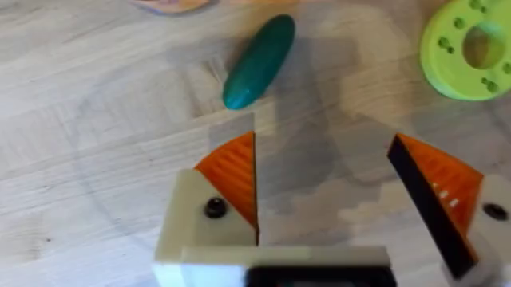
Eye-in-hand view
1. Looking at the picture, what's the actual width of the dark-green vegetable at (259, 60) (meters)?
I'd estimate 0.036 meters.
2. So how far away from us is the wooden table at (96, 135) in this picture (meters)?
Approximately 0.271 meters.
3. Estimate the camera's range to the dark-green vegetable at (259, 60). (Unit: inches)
It's roughly 9.6 inches from the lens.
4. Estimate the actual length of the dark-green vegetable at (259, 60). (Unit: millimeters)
Roughly 96 millimeters.
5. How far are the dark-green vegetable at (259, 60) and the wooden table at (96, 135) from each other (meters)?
About 0.166 meters, straight-line.
